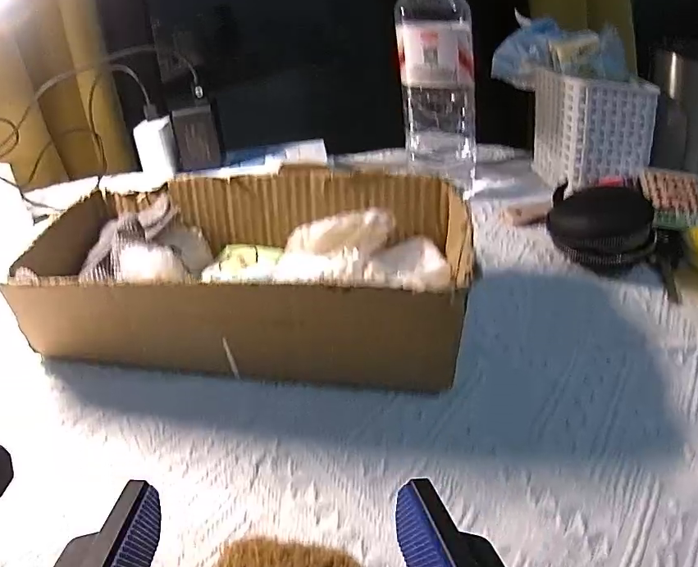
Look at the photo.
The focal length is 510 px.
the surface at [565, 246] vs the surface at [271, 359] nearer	surface at [271, 359]
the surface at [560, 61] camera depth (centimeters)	38
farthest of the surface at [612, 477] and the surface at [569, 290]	surface at [569, 290]
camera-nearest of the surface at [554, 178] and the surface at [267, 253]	surface at [267, 253]
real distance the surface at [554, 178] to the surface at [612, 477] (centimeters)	32
